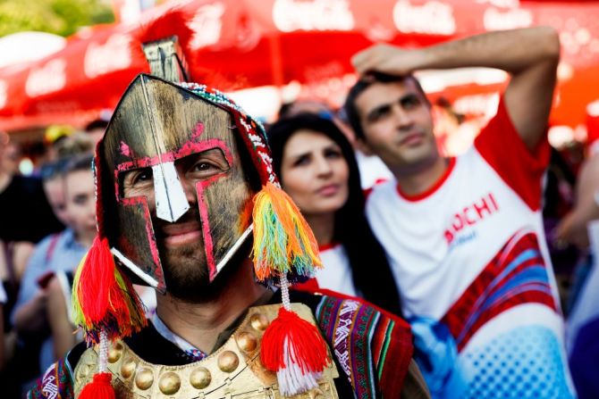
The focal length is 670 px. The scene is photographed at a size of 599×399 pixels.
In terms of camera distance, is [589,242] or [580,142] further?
[580,142]

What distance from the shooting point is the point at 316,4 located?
190 inches

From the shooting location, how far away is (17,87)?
23.6 feet

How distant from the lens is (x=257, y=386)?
155cm

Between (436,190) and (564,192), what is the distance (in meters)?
2.51

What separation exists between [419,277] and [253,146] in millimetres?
1090

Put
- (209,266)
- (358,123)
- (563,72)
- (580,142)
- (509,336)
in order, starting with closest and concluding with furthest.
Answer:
(209,266) < (509,336) < (358,123) < (580,142) < (563,72)

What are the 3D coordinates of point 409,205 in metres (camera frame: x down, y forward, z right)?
(0.02, 2.64, 0.44)

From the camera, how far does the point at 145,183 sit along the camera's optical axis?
5.39 ft

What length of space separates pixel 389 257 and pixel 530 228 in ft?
1.76

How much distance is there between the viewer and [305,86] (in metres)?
7.19

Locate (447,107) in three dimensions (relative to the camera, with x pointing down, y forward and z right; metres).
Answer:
(-0.68, 4.91, 1.09)

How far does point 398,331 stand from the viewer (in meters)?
1.66

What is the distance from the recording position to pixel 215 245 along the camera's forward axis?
5.13ft

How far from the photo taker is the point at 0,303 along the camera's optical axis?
273cm

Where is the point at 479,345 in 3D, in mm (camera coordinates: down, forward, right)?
(524, 2383, 643)

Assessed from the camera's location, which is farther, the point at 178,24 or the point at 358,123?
the point at 358,123

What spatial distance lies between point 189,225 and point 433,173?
133cm

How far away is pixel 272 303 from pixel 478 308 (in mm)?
1021

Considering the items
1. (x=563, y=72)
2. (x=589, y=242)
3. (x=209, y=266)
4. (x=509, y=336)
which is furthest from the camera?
(x=563, y=72)

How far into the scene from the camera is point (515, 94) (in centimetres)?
258

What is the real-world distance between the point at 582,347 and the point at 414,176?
1296 mm
